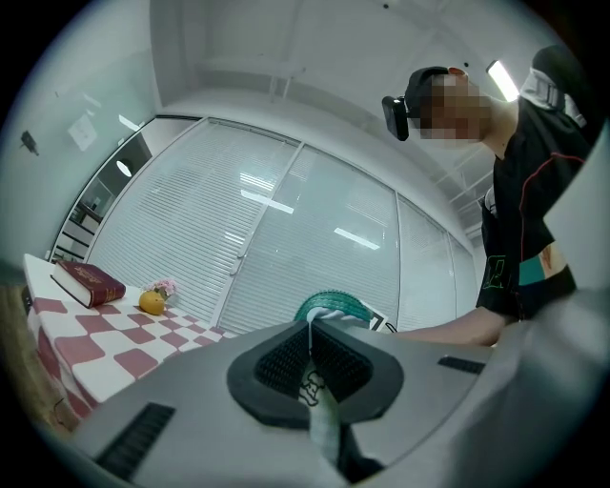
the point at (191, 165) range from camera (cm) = 80.6
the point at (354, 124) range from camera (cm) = 165.7
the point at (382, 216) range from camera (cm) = 114.6
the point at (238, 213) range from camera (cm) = 79.8
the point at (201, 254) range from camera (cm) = 65.8
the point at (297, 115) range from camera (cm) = 135.5
